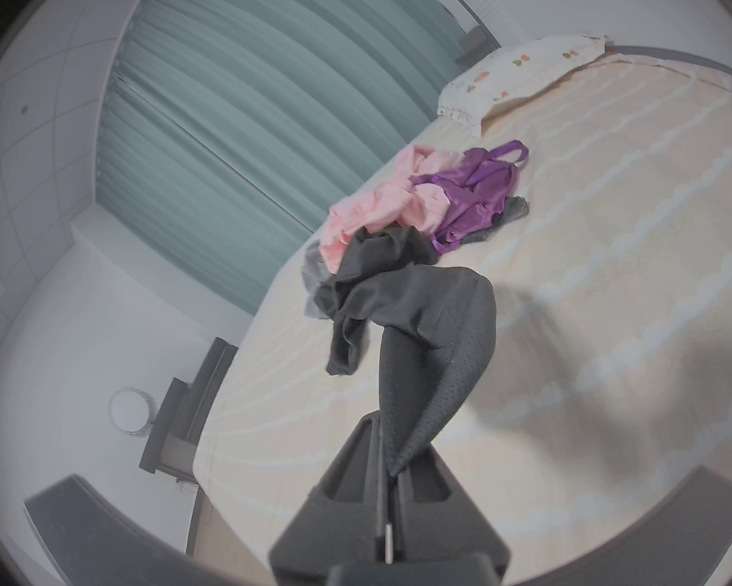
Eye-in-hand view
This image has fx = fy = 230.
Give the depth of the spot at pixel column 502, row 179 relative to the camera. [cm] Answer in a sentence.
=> In this image, the depth of the spot at pixel column 502, row 179 is roughly 25.4 cm.
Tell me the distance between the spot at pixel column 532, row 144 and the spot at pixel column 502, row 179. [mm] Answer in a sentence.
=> The spot at pixel column 532, row 144 and the spot at pixel column 502, row 179 are 113 mm apart.
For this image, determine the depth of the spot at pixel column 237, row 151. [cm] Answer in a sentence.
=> The depth of the spot at pixel column 237, row 151 is 136.9 cm.
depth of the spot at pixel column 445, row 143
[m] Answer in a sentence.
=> From the lens, the spot at pixel column 445, row 143 is about 0.562 m away.
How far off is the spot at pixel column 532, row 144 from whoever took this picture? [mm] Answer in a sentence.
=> The range from the camera to the spot at pixel column 532, row 144 is 261 mm.
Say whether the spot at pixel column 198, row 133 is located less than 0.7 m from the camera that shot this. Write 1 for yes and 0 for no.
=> 0
